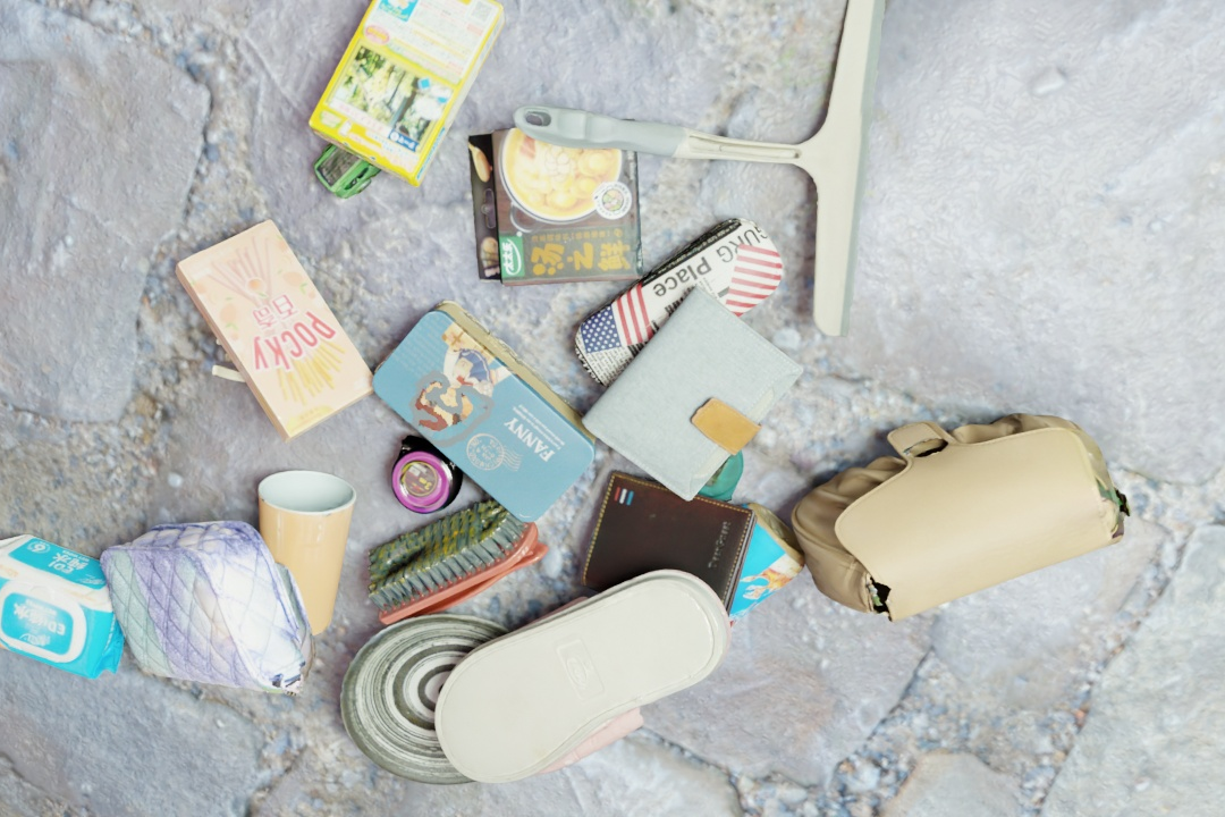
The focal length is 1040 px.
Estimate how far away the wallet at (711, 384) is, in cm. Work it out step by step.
Opposite edges: (749, 326), (636, 466)
Actual size: about 12.9 cm
Size in the image = sqrt((749 - 636)^2 + (466 - 326)^2) = 180 px
Distance = focal length * actual size / size in the image = 1040 * 12.9 / 180 = 74.5 cm
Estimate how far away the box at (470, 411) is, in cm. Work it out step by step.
Opposite edges: (404, 337), (571, 486)
Actual size: about 17.3 cm
Size in the image = sqrt((571 - 404)^2 + (486 - 337)^2) = 224 px
Distance = focal length * actual size / size in the image = 1040 * 17.3 / 224 = 80.3 cm
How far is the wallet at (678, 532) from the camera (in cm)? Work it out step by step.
Opposite edges: (594, 526), (741, 567)
Actual size: about 11.5 cm
Size in the image = sqrt((741 - 594)^2 + (567 - 526)^2) = 153 px
Distance = focal length * actual size / size in the image = 1040 * 11.5 / 153 = 78.2 cm
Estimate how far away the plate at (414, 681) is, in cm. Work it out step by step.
Opposite edges: (429, 614), (429, 783)
Actual size: about 14.2 cm
Size in the image = 783 - 614 = 169 px
Distance = focal length * actual size / size in the image = 1040 * 14.2 / 169 = 87.4 cm
